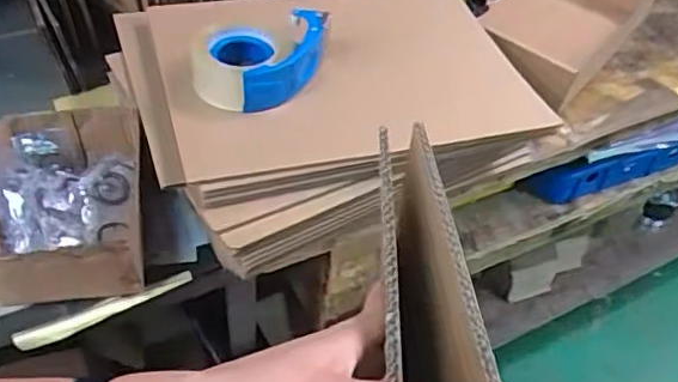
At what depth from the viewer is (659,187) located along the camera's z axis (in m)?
1.222

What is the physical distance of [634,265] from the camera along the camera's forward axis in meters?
1.496

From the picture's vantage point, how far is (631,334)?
1.637 m

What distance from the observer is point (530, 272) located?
4.521 ft

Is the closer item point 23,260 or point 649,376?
point 23,260

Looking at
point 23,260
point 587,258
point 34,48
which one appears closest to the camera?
point 23,260

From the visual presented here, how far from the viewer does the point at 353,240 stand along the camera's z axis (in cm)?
82.7

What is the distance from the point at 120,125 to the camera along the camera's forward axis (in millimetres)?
786

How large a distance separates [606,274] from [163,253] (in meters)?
1.078

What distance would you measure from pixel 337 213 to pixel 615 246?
992mm

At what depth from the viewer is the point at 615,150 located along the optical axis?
3.631 ft

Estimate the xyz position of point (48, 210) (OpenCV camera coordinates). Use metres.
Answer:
(-0.320, 0.021, 0.738)

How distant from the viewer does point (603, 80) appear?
3.454ft

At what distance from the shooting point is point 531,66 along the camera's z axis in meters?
0.936

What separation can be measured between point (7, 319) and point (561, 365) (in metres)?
1.238

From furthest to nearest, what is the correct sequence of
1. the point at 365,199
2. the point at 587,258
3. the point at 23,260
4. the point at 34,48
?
the point at 587,258 → the point at 34,48 → the point at 365,199 → the point at 23,260

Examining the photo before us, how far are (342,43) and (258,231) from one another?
0.320 meters

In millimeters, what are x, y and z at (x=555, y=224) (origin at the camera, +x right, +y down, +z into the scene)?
(353, 55, 1123)

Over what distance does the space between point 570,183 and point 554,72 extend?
25.5cm

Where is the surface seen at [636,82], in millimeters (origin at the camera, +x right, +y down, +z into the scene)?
(457, -167, 1055)

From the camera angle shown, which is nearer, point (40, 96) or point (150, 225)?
point (150, 225)

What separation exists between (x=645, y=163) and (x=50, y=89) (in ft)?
3.197

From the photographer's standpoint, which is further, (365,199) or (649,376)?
(649,376)
